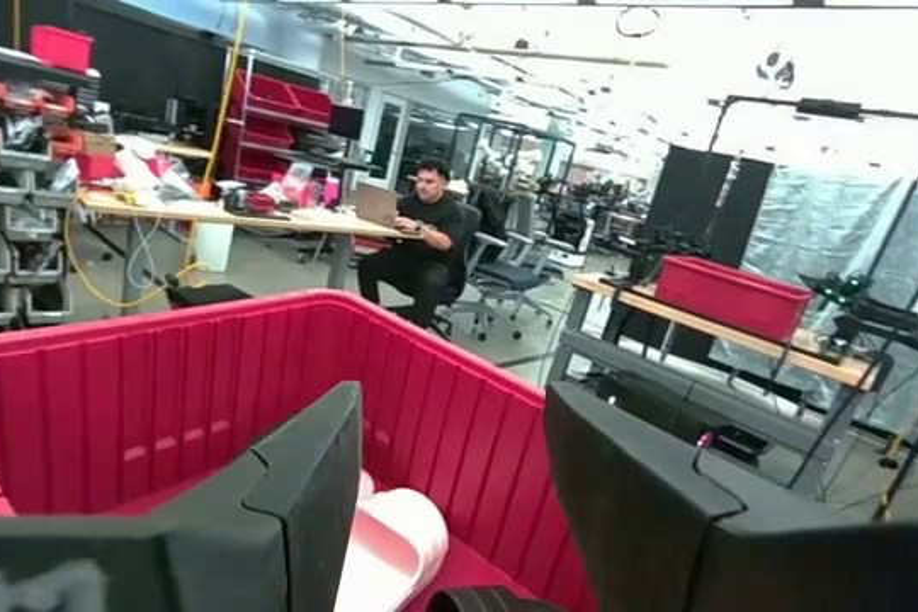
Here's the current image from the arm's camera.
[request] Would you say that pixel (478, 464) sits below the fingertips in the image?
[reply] Yes
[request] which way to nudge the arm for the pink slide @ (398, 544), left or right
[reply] Left
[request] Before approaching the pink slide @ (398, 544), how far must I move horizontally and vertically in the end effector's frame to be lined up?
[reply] Left 0.011 m, then down 0.327 m
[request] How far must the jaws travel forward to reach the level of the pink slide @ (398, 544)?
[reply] 0.302 m
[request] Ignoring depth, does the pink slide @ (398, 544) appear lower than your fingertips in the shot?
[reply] Yes
